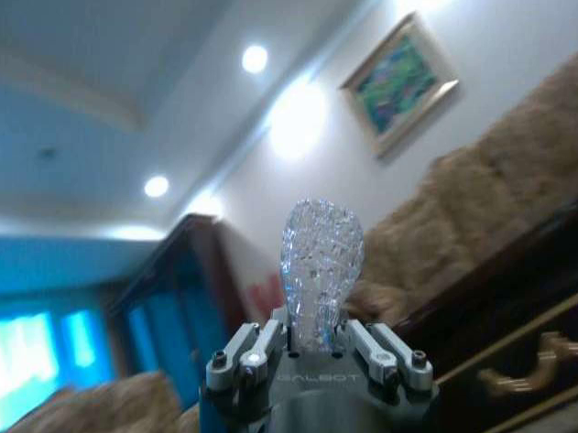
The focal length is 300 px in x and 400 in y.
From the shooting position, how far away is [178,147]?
10.198ft

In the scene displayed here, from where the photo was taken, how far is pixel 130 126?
2612 millimetres

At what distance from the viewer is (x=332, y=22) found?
9.569 feet

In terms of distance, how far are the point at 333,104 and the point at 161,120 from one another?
1.63 metres

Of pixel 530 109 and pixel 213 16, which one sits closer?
pixel 530 109

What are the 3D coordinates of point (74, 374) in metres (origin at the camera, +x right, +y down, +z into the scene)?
(-2.315, 1.285, 3.211)

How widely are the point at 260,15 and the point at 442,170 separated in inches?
69.43

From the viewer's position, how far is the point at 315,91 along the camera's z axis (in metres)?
3.02

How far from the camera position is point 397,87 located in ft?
8.64

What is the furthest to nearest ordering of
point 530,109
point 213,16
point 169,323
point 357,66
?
point 169,323, point 357,66, point 213,16, point 530,109

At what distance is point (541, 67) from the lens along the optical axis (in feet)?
7.08

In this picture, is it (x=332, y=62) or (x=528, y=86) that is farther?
(x=332, y=62)

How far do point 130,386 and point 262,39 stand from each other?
2288 millimetres

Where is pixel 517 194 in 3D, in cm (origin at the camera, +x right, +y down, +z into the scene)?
(148.9, -10.7, 190.5)

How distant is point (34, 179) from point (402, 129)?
317.0cm

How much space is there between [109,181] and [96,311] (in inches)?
57.58

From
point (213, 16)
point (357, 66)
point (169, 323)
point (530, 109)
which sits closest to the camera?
point (530, 109)

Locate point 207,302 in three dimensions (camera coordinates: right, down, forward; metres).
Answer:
(-0.835, 0.663, 3.062)

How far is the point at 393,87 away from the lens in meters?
2.65

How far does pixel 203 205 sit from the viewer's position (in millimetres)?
3659

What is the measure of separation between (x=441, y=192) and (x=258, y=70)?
186.9 centimetres

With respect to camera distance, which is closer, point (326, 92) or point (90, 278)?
point (326, 92)

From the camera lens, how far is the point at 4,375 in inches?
110.69
